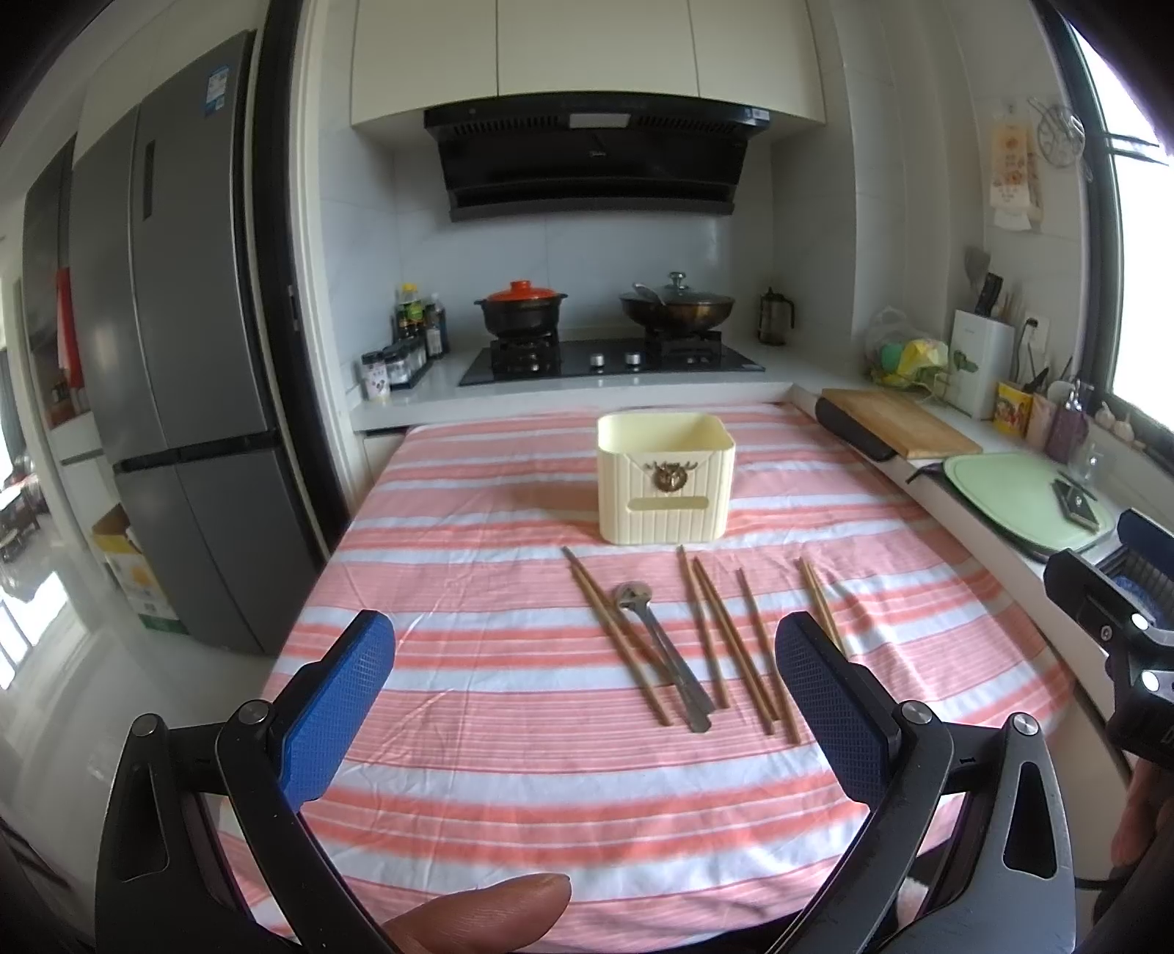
Between the metal spoon seen at column 633, row 594 and the pink-and-white striped cloth seen at column 511, row 750, the one lying at greater depth is the metal spoon.
In reality, the cream utensil box seen at column 666, row 468 is 15.6 cm wide.
Edge to edge, the red-lidded pot seen at column 523, row 310 spans 19.9 cm.
The range from the camera to the cream utensil box seen at column 666, row 468 is 49.9 cm.
